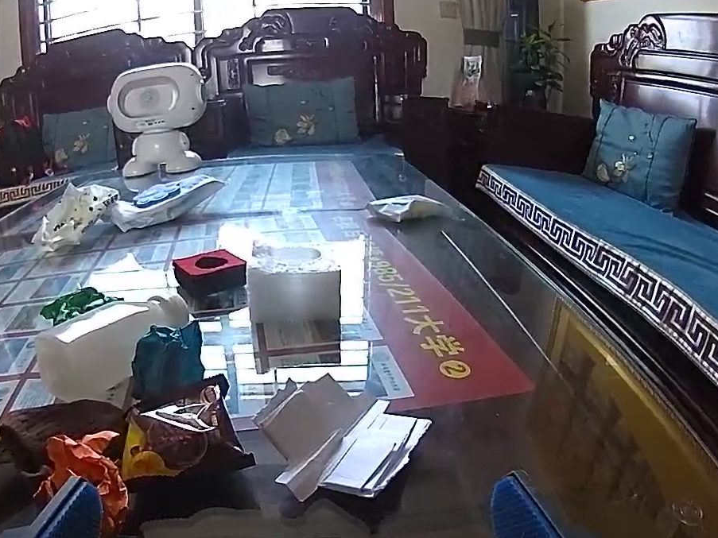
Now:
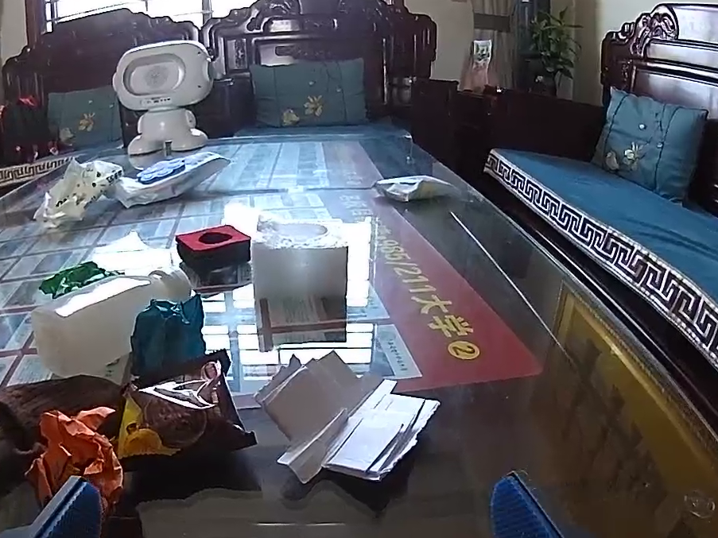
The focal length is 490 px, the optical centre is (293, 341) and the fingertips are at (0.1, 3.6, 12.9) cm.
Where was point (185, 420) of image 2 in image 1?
[186, 442]
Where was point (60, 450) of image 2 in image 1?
[68, 473]
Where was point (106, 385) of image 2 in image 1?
[110, 409]
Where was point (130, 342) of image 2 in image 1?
[131, 367]
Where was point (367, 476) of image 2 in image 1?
[362, 493]
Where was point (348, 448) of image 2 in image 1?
[343, 467]
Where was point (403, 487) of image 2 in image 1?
[397, 504]
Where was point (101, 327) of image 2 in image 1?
[103, 353]
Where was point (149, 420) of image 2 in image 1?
[152, 443]
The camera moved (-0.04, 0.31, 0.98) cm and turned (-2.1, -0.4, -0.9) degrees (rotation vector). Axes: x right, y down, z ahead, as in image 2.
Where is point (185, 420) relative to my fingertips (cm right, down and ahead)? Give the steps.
Match in image 1: (186, 442)
Lens distortion: small
With the camera's turn undone = (186, 442) rotated by (2.1, 0.4, 0.9) degrees = (189, 422)
Parallax in x = 189 - 185 = 4 px, too small to triangulate
Estimated depth: about 25.6 cm
Right of the camera: about -5.8 cm
Down from the camera: about 4.2 cm
Offset = (right, down, depth) - fingertips = (-5.8, 4.2, 25.6) - (0.1, 3.6, 12.9) = (-5.9, 0.6, 12.7) cm
Is that point where the fingertips would close? no
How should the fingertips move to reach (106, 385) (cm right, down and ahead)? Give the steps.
Match in image 1: (110, 409)
Lens distortion: small
With the camera's turn undone = (110, 409) rotated by (2.1, 0.4, 0.9) degrees = (114, 388)
Parallax in x = 114 - 106 = 8 px, too small to triangulate
Estimated depth: about 30.3 cm
Right of the camera: about -12.2 cm
Down from the camera: about 2.9 cm
Offset = (right, down, depth) - fingertips = (-12.2, 2.9, 30.3) - (0.1, 3.6, 12.9) = (-12.3, -0.7, 17.4) cm
Is that point where the fingertips would close? no
